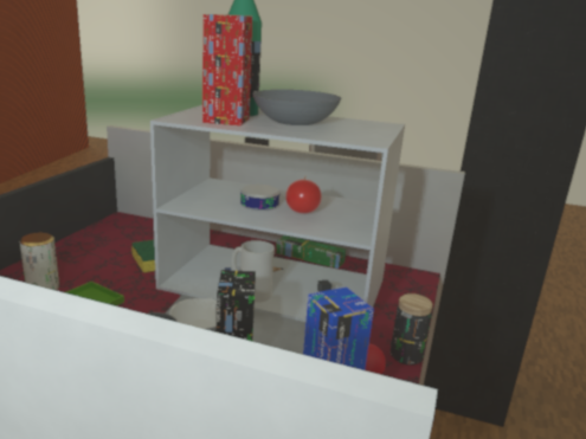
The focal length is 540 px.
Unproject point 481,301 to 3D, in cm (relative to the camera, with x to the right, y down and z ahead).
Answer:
(67.4, 29.4, 197.1)

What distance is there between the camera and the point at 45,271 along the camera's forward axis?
3.599 ft

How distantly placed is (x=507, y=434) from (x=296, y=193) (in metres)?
1.526

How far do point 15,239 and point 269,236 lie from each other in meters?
0.635

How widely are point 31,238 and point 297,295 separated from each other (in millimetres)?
576

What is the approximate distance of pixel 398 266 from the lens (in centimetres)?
137.7

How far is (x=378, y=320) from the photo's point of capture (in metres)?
1.123

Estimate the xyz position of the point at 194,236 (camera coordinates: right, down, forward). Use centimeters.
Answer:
(-24.1, 4.1, 131.5)

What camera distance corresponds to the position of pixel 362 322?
2.486ft

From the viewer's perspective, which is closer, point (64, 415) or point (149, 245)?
point (64, 415)

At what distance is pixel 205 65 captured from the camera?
3.355ft

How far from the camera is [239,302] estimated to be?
860 mm

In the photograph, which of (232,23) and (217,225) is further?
(217,225)

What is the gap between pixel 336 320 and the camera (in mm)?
733

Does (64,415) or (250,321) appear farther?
(250,321)

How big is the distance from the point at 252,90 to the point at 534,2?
99.9 centimetres

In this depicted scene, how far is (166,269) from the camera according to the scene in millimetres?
1197
